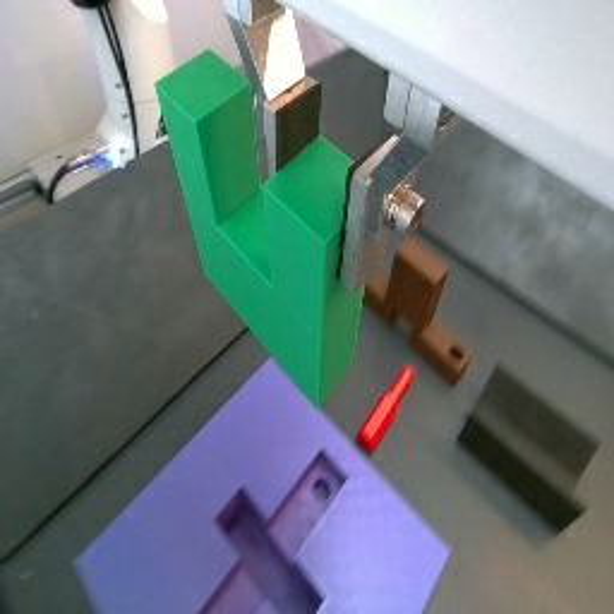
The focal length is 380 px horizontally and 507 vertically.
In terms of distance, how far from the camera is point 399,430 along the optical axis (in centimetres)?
45.0

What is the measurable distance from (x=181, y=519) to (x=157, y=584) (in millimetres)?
42

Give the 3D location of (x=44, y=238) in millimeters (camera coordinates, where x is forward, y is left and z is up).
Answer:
(383, 263, 55)

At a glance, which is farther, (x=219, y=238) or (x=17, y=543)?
(x=17, y=543)

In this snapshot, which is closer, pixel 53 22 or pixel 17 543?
pixel 17 543

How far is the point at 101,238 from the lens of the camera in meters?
0.413

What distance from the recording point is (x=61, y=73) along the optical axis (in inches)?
27.95

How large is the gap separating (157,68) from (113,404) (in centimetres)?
35.9

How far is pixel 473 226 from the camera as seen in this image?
0.606m

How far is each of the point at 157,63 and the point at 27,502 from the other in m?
0.442

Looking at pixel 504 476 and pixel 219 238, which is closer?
pixel 219 238

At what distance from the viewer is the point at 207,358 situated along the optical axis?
0.480m

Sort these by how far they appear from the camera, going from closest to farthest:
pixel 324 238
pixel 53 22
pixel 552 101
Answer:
pixel 552 101 < pixel 324 238 < pixel 53 22

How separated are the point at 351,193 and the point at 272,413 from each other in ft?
0.986

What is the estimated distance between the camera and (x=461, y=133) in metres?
0.622

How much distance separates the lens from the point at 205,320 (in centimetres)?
47.9

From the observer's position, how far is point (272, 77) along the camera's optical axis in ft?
0.423

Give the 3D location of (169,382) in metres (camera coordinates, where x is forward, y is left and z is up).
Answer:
(0.450, 0.157, -0.066)

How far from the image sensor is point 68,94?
2.400ft

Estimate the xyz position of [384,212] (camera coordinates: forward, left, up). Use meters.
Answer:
(0.115, -0.026, 0.022)

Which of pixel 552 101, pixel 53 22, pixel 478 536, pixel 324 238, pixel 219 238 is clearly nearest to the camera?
pixel 552 101

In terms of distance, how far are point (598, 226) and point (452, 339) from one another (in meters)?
0.257

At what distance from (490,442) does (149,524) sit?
350 mm
